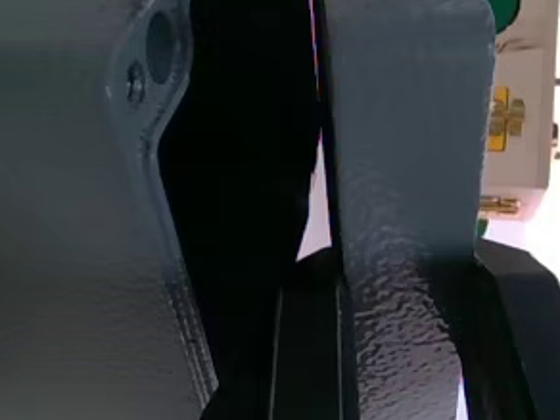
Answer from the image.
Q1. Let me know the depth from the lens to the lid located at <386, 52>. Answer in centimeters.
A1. Approximately 7.5 centimeters

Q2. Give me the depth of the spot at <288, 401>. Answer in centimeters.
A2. Approximately 7.1 centimeters

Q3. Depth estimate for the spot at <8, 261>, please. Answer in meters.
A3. Approximately 0.084 meters

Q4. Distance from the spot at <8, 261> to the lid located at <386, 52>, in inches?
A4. Approximately 1.9 inches

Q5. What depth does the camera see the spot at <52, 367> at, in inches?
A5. Approximately 3.9 inches

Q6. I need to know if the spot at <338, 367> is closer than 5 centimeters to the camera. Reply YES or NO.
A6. NO

